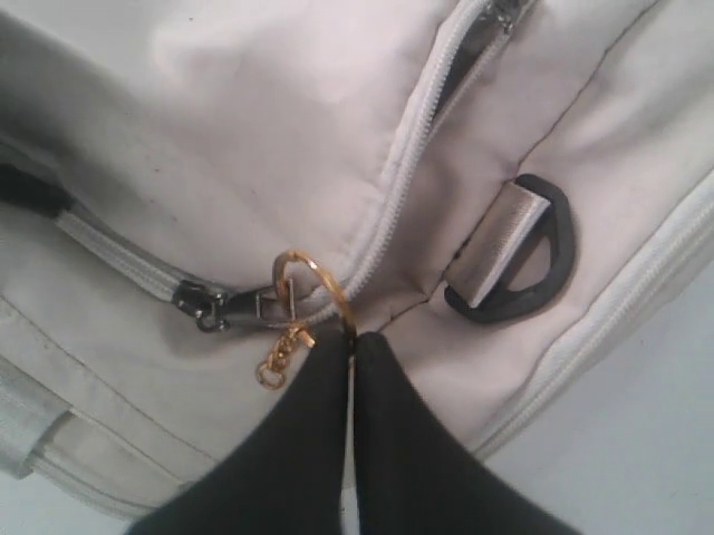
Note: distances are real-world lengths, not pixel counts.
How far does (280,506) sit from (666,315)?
0.364 metres

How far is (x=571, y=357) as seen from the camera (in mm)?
156

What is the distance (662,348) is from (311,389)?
335mm

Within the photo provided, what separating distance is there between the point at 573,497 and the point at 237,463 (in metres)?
0.325

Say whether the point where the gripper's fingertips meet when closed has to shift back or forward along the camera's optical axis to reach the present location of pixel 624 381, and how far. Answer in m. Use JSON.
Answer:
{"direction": "forward", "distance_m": 0.228}

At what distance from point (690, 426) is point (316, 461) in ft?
1.190

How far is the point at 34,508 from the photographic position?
286 millimetres

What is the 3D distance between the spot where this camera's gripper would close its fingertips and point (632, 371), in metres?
0.293

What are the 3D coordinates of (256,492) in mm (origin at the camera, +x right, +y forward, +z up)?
(-12, 65, -29)

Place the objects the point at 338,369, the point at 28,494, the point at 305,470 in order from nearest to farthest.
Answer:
the point at 305,470 < the point at 338,369 < the point at 28,494

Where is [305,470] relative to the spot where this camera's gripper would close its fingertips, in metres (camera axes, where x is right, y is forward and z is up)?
(-0.006, -0.050, 0.003)

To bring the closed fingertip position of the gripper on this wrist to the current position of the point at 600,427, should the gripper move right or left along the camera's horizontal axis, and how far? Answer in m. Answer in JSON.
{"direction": "right", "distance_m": 0.152}

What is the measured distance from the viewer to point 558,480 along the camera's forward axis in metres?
0.333

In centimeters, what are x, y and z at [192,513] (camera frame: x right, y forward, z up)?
(-1.8, 6.0, -3.0)

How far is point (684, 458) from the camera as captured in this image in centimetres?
34.7

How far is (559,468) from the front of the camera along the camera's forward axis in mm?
334

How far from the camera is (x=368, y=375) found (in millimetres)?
101

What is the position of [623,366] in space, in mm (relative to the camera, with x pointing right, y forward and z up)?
(169, 349, -78)

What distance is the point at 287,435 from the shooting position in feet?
0.261

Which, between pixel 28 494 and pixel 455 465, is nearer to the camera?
pixel 455 465

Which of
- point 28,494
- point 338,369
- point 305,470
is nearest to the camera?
point 305,470

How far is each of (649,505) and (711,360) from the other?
100 mm

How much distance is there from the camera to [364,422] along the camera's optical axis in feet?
0.314

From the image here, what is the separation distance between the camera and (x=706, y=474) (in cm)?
34.8

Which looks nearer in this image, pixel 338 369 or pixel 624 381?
pixel 338 369
